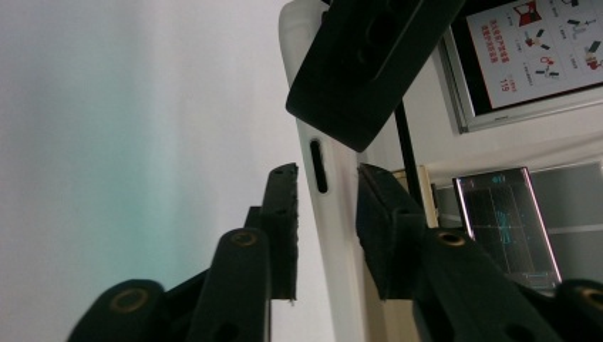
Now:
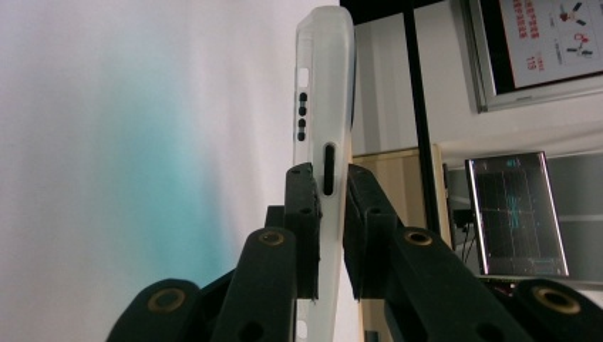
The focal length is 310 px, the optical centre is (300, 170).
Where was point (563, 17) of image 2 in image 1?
[529, 43]
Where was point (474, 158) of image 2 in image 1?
[461, 177]
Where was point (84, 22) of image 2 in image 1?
[88, 108]
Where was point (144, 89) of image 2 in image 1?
[139, 157]
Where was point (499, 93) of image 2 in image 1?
[478, 114]
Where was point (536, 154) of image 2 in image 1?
[520, 170]
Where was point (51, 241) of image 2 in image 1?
[61, 305]
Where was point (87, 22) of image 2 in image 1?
[90, 108]
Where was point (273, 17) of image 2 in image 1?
[255, 71]
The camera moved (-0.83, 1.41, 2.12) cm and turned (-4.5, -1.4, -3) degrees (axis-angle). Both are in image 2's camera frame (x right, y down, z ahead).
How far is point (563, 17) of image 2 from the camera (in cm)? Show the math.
Match in image 1: (529, 43)
Lens distortion: small
Corrected for the turn = (529, 43) rotated by (4.5, 1.4, 3) degrees = (557, 24)
Disparity in y = 24 − 17 = 7 px, too small to triangulate
Depth ≈ 123.1 cm
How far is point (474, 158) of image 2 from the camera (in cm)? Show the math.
Match in image 1: (461, 177)
Lens distortion: small
Corrected for the turn = (461, 177) rotated by (4.5, 1.4, 3) degrees = (471, 161)
Disparity in x = 471 − 474 = -3 px, too small to triangulate
Depth ≈ 164.4 cm
